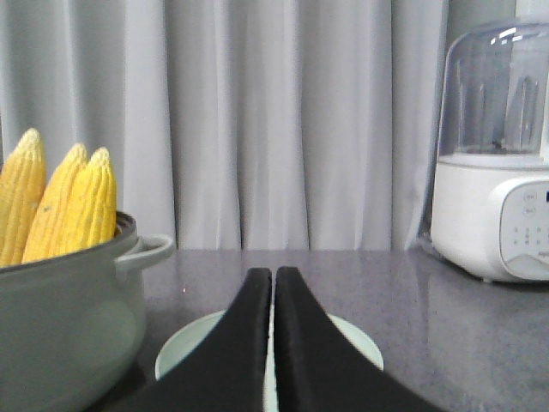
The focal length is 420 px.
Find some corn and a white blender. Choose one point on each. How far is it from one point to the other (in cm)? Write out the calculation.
Corn: pixel (23, 172), depth: about 43.1 cm
White blender: pixel (491, 193), depth: about 58.7 cm
Gap across the image: about 54.9 cm
Depth gap = 58.7 - 43.1 = 15.6 cm
Distance = sqrt(gap across the image^2 + depth gap^2) = sqrt(54.9^2 + 15.6^2) = 57.1 cm
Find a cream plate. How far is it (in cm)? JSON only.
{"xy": [185, 339], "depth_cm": 41.1}
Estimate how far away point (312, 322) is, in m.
0.09
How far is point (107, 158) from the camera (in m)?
0.44
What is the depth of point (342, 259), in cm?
74.5
